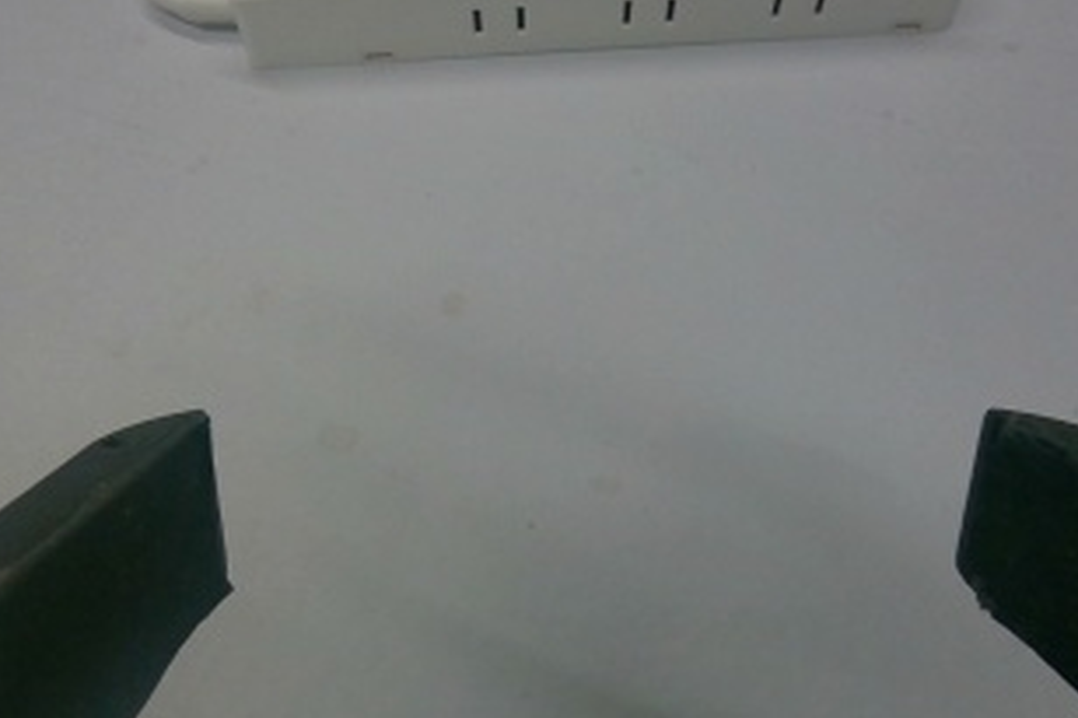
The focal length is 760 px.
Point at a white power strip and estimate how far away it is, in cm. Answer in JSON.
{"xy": [320, 15], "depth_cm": 21.8}
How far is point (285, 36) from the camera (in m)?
0.223
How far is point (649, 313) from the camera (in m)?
0.181
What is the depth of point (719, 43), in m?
0.230
